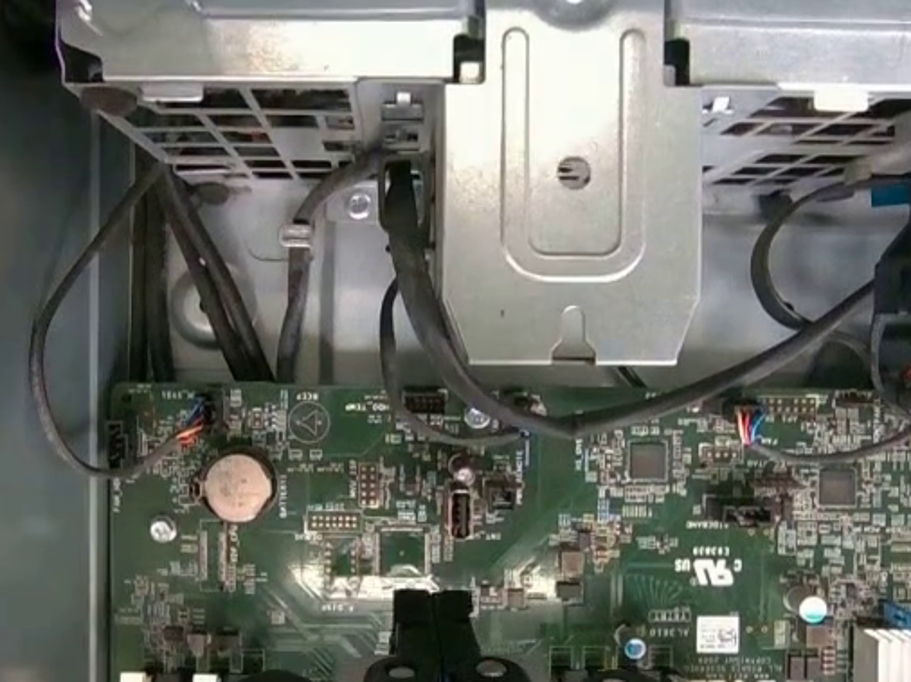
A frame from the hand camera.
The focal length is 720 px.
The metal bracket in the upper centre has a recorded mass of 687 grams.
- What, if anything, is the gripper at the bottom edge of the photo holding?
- Nothing that can be seen.
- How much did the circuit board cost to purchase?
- The photo does not show what the circuit board cost, so this cannot be determined.
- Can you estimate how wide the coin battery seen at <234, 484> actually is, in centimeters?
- The coin battery seen at <234, 484> measures 2.1cm across.
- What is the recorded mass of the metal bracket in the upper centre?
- The recorded mass of the metal bracket is 687 grams.
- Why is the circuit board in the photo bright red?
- The circuit board is not red; it is green.
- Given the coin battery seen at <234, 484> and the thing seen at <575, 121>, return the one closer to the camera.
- Out of the coin battery seen at <234, 484> and the thing seen at <575, 121>, closest to the camera is the thing seen at <575, 121>.
